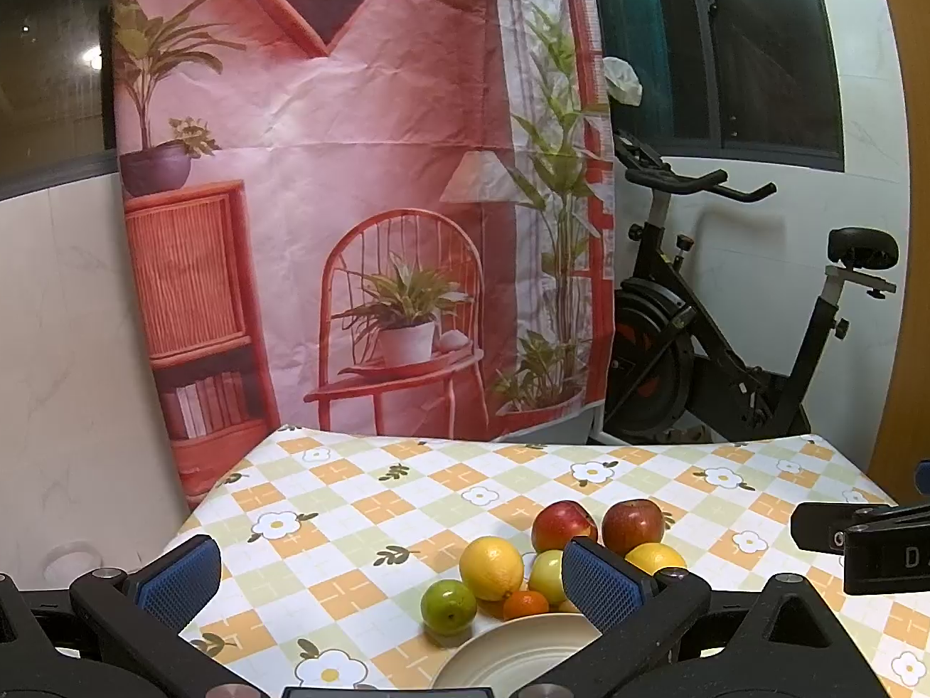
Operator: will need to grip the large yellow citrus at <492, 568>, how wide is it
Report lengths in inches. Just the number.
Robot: 2.2
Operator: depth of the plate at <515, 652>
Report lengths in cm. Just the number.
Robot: 37.3
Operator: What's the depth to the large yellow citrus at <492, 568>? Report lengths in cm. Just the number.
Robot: 42.5
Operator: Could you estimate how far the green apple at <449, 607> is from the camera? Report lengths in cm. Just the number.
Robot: 39.7
